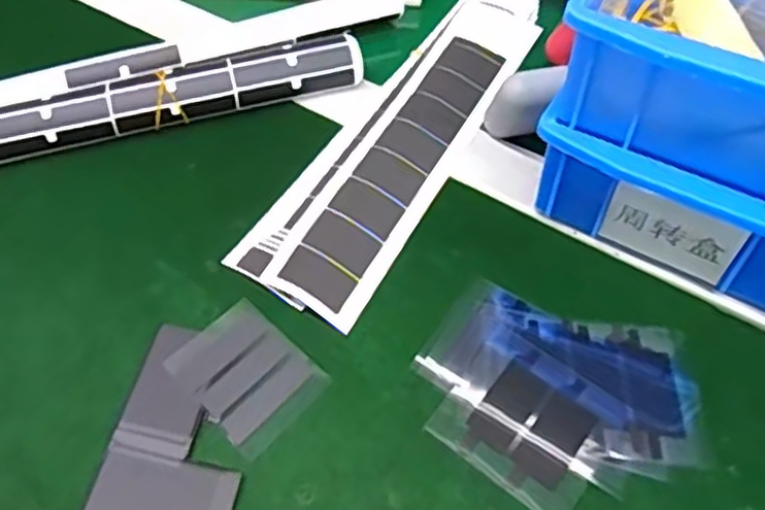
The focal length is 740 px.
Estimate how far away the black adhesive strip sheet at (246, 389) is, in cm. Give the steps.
Endpoints: (199, 332), (290, 423)
True span ~ 5.8 cm
Span in the image = sqrt((290 - 199)**2 + (423 - 332)**2) = 129 px
Distance from the camera = focal length * true span / span in the image = 740 * 5.8 / 129 = 33.3 cm
